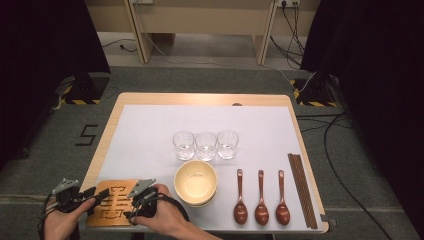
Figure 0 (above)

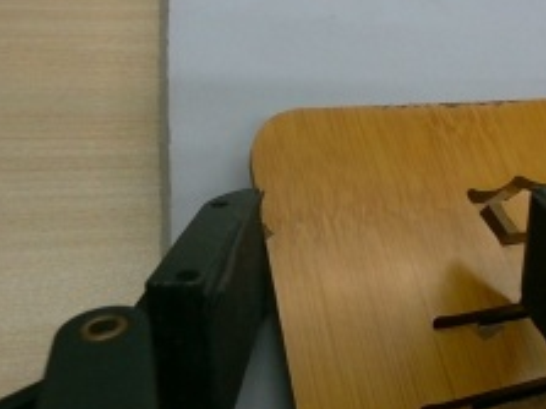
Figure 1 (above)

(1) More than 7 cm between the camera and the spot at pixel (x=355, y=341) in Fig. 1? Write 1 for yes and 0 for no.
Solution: 1
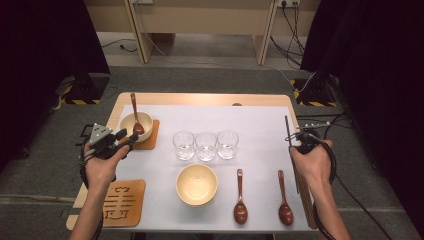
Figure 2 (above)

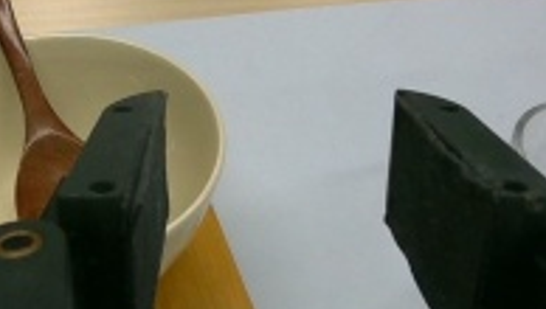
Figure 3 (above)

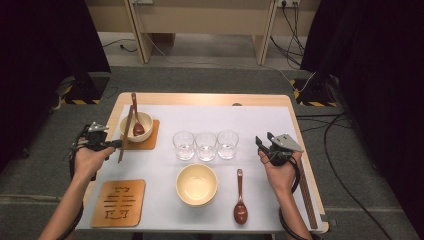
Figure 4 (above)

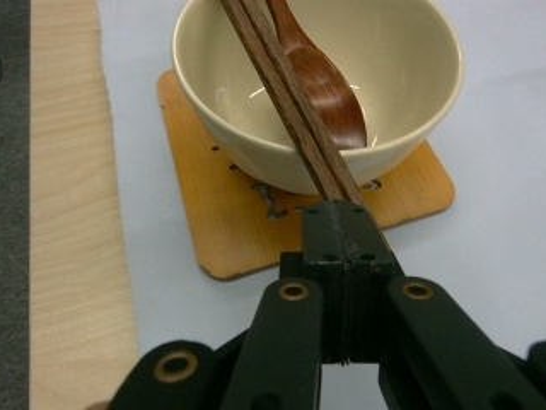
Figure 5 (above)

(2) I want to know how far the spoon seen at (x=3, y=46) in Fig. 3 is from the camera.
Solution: Approximately 24.1 cm
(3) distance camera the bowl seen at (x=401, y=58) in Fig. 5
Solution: Approximately 18.6 cm
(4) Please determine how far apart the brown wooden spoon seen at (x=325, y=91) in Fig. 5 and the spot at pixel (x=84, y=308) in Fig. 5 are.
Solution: Approximately 16.1 cm
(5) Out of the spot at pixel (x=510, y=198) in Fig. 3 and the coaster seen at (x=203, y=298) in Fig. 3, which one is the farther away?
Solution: The coaster seen at (x=203, y=298) in Fig. 3
